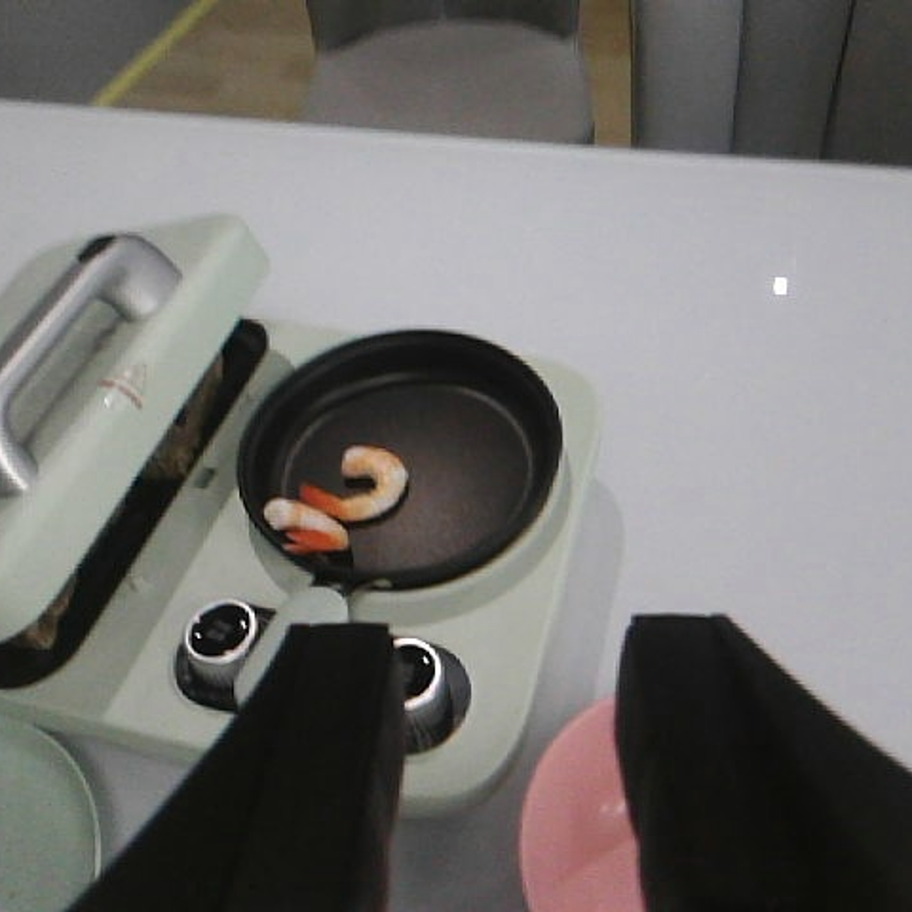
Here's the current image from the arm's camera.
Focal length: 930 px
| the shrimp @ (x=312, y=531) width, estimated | 3cm |
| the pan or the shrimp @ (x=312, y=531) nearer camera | the shrimp |
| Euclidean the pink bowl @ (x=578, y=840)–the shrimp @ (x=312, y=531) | 18cm |
